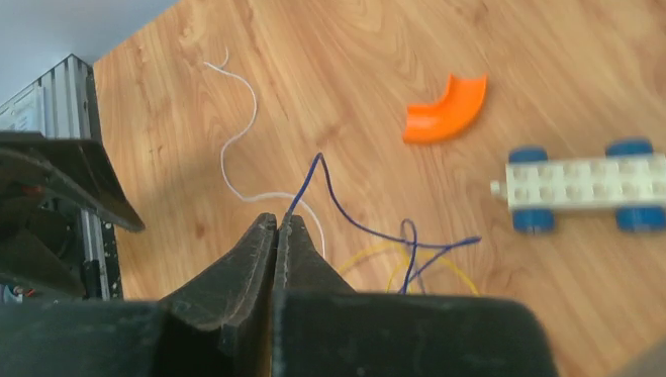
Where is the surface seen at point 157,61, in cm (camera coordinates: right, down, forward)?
(-24.1, -17.4, 56.7)

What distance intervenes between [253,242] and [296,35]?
422 millimetres

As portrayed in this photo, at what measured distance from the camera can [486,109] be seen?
1.263ft

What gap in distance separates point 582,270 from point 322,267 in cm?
29.3

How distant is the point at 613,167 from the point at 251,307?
31.6cm

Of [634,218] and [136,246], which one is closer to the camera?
[634,218]

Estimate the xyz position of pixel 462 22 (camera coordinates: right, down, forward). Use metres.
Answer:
(0.122, -0.158, 0.419)

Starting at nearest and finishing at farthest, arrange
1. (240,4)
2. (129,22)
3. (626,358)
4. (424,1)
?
(626,358), (424,1), (240,4), (129,22)

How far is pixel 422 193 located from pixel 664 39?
0.708 feet

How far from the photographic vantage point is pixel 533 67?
383 millimetres

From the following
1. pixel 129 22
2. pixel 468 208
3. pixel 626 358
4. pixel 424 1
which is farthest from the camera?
pixel 129 22

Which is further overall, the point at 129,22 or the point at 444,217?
the point at 129,22

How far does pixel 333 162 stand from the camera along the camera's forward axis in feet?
1.389

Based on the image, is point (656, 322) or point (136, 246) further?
point (136, 246)

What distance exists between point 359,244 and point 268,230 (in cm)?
27.1

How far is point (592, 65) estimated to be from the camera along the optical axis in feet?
1.199

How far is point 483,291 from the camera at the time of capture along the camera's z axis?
0.343 metres

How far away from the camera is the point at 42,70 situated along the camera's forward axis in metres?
0.651

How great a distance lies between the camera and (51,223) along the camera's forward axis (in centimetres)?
48.5

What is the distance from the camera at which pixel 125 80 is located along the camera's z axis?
579 millimetres

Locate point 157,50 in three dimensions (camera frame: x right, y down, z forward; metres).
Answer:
(-0.244, -0.192, 0.574)

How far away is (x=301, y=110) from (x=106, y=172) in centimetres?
20.6

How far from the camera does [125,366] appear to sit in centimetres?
3.0
